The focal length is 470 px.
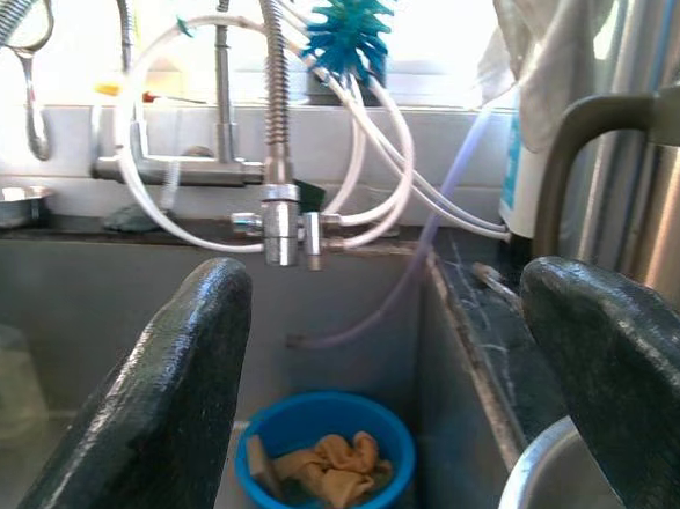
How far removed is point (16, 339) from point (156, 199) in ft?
0.680

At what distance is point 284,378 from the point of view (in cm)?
50.5

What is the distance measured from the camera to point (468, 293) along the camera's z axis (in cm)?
34.1

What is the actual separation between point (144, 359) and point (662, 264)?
21.3cm

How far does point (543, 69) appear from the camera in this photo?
31.4cm

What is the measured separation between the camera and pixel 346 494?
415mm

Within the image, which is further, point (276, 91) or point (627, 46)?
point (276, 91)

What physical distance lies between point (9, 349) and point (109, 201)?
0.592 feet

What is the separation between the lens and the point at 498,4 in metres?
0.348

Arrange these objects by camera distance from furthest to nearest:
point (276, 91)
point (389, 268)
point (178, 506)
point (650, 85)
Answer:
point (389, 268)
point (276, 91)
point (650, 85)
point (178, 506)

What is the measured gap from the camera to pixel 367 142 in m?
0.468

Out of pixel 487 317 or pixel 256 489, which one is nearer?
pixel 487 317

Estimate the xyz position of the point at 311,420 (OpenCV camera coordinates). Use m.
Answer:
(-0.031, 0.173, 0.489)

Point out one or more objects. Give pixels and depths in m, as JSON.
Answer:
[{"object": "blue bowl", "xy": [323, 456], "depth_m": 0.466}]

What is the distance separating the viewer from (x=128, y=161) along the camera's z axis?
438 mm

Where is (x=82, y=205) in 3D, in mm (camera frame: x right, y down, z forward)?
(-294, -57, 528)

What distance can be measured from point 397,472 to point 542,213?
0.980 ft

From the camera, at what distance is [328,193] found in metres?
0.485
